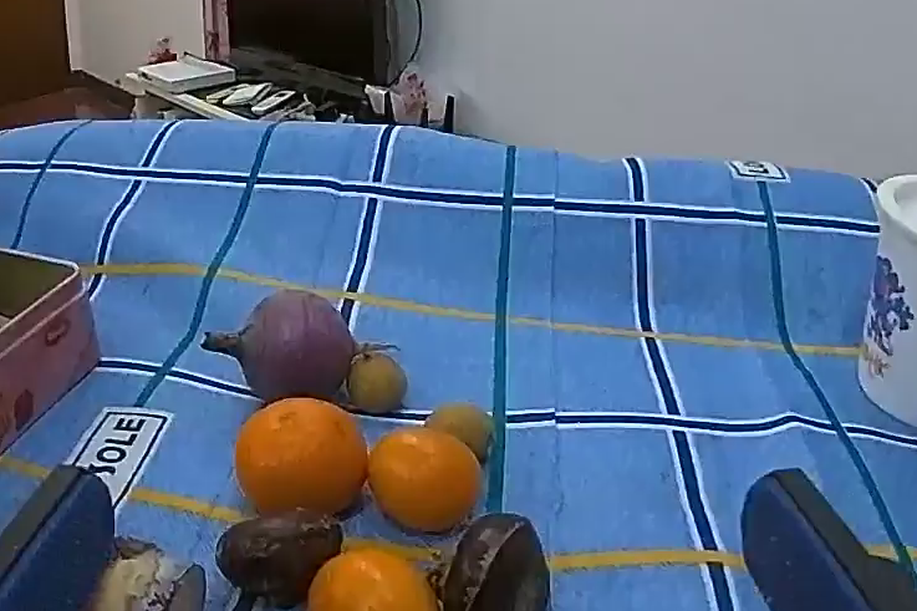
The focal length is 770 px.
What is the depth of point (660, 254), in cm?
40.3
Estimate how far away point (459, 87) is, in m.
1.830
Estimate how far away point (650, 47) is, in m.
1.408
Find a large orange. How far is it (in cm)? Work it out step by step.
Pixel: (301, 449)
Edges: (235, 455), (367, 457)
Size in pixels = √((367 − 235)² + (457 − 455)²) = 132 px
Actual size ≈ 4.6 cm
Depth = focal length × actual size ÷ size in pixels = 770 × 4.6 ÷ 132 = 26.8 cm
